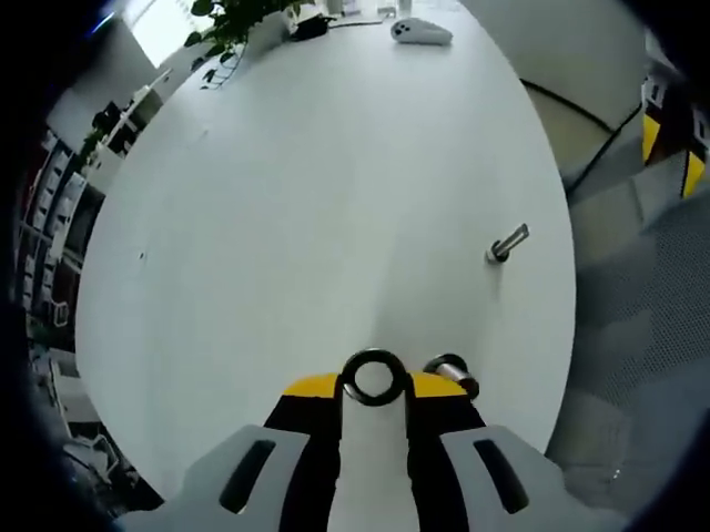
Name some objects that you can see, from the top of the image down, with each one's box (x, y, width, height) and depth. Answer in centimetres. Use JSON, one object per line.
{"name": "silver metal cylinder", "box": [493, 224, 36, 33], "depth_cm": 13.8}
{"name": "small metal peg", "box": [486, 224, 43, 40], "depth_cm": 17.9}

